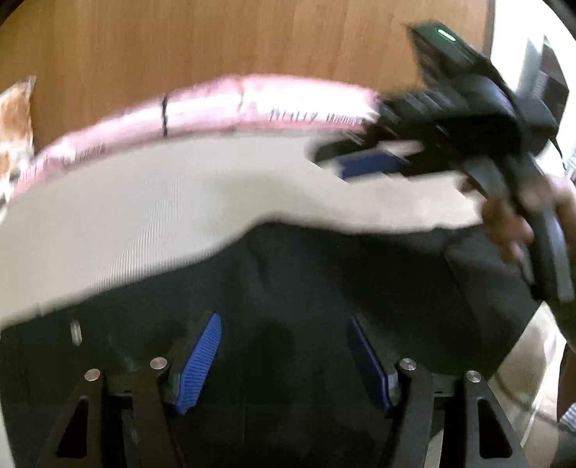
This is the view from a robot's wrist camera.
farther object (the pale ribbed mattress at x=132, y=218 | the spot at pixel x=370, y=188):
the spot at pixel x=370, y=188
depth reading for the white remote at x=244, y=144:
white remote not found
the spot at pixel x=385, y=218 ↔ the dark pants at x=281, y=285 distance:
18.3 cm
